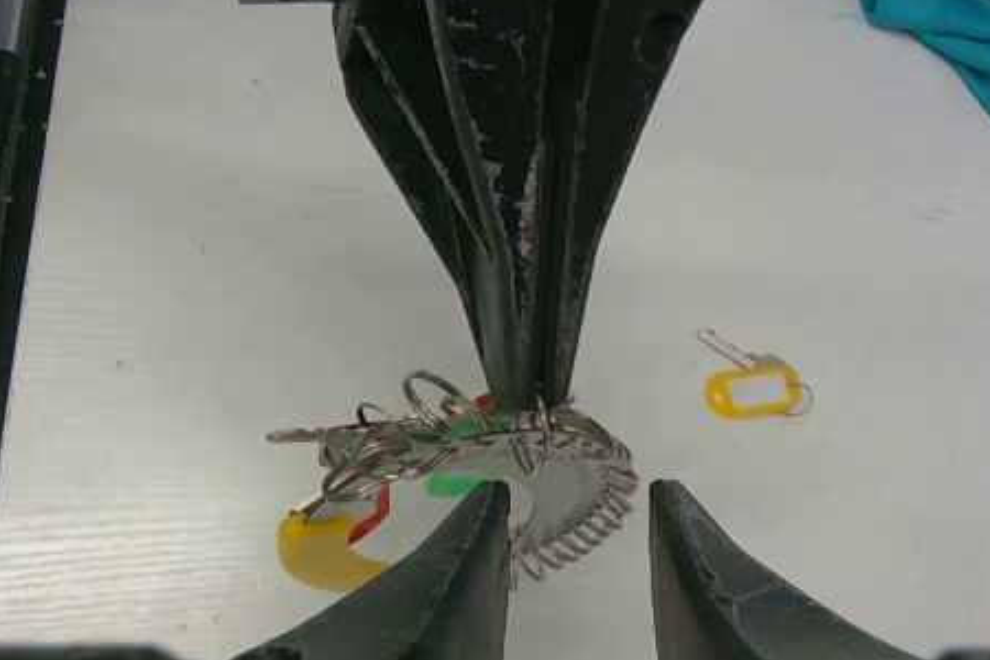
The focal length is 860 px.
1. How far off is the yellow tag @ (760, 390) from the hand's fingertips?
262 mm
